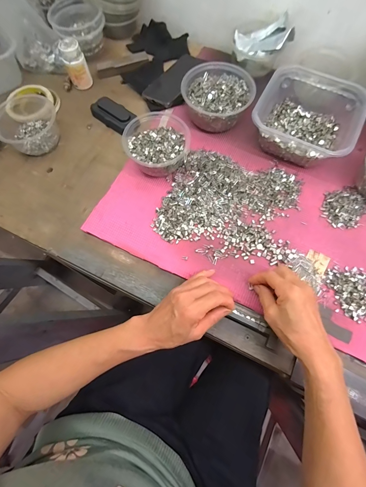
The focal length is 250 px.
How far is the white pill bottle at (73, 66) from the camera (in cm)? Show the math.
Endpoints: (63, 38), (87, 89)
Physical size ≈ 12.0 cm
Size in pixels = √((87 - 63)² + (89 - 38)²) = 56 px
Distance from the camera = focal length · physical size / size in pixels = 250 · 12.0 / 56 = 53.6 cm
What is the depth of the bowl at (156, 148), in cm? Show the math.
Endpoints: (121, 141), (190, 141)
Physical size ≈ 12.7 cm
Size in pixels = 190 - 121 = 69 px
Distance from the camera = focal length · physical size / size in pixels = 250 · 12.7 / 69 = 46.0 cm
